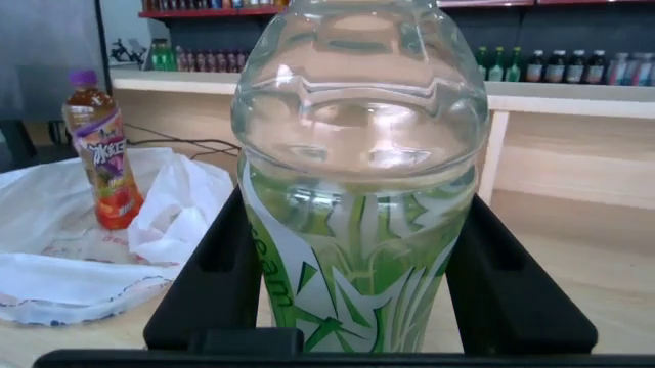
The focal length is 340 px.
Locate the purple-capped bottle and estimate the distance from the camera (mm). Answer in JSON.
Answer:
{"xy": [102, 163], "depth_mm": 433}

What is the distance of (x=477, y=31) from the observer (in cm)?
180.1

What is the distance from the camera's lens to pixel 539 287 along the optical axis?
72 mm

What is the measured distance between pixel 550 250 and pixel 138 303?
1.577ft

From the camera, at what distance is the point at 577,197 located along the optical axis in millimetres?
519

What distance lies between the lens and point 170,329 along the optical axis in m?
0.065

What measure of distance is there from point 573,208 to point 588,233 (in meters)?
0.068

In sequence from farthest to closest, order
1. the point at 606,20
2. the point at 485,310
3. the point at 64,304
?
the point at 606,20, the point at 64,304, the point at 485,310

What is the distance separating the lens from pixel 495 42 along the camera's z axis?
5.937ft

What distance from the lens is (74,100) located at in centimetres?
41.4

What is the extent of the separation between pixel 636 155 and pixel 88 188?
2.638 ft

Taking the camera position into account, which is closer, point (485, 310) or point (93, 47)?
point (485, 310)

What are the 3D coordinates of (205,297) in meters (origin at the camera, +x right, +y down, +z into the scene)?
(-0.026, 0.025, 0.072)

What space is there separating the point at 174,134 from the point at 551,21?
190.2cm

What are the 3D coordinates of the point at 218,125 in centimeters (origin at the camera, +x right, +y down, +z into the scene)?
(-23.1, -12.5, 72.3)

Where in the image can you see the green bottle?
[357, 204]

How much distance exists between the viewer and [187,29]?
2.305m

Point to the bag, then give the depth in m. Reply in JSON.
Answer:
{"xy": [61, 267], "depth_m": 0.331}

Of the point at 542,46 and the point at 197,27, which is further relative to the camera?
the point at 197,27

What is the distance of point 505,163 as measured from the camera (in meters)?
0.537
